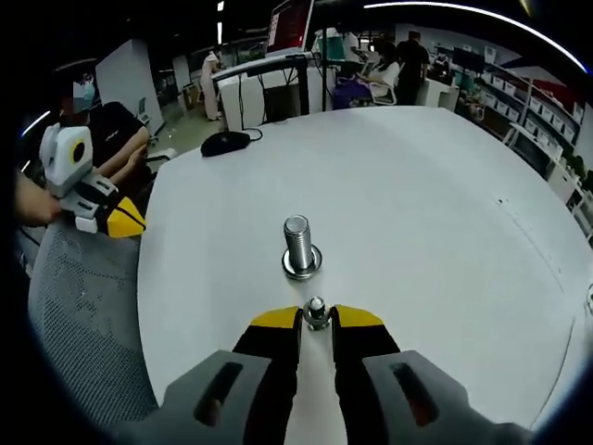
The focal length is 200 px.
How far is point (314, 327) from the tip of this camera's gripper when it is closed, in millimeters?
36

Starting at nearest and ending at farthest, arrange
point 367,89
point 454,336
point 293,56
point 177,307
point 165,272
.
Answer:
point 454,336 → point 177,307 → point 165,272 → point 293,56 → point 367,89

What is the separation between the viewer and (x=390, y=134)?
0.40 metres

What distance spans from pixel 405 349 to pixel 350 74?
103.24 inches

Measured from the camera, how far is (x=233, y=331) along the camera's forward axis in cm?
14.7

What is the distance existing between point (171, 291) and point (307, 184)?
0.23 metres

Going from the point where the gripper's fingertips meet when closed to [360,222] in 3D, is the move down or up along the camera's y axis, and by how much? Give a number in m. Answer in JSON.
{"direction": "up", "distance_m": 0.054}

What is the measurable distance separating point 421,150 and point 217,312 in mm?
445

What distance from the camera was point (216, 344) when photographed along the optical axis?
0.14m

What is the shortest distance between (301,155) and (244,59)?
3645mm

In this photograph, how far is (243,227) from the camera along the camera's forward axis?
229 mm

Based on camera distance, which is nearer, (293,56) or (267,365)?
(267,365)

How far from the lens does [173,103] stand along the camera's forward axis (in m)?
3.54

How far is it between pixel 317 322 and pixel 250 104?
80.82 inches

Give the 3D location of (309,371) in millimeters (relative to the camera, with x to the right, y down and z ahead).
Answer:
(1, 121, 123)

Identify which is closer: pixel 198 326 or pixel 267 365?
pixel 267 365

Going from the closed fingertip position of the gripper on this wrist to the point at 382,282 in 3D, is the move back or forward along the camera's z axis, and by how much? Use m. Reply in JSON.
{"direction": "forward", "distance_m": 0.046}

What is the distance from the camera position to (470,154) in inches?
13.98

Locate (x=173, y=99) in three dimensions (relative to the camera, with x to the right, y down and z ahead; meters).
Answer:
(-3.520, -3.167, 3.475)

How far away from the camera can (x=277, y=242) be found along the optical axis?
21.2 cm

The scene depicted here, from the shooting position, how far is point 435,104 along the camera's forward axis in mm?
2595

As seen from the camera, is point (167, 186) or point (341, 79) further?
point (341, 79)

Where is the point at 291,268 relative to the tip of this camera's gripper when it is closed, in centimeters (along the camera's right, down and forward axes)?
(-2.6, -1.3, 4.3)

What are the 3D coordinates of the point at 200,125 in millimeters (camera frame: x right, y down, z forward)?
(-1854, -1638, 2719)

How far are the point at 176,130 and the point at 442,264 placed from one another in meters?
4.16

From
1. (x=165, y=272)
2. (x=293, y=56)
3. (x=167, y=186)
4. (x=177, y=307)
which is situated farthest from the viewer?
(x=293, y=56)

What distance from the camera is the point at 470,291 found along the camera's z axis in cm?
15.0
